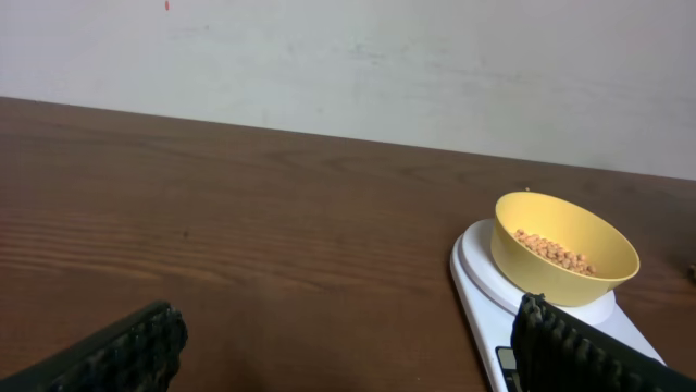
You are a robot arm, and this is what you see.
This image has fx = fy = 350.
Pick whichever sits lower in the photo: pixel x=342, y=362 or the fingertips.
pixel x=342, y=362
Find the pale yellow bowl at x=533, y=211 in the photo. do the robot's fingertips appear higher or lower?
lower
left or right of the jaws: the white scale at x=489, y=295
right
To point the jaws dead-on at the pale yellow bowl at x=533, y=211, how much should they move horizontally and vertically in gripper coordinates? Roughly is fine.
right 19cm, down 10cm
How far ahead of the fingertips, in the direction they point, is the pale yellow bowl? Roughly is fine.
25cm
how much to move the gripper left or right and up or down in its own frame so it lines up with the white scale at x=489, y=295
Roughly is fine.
right 12cm, down 14cm
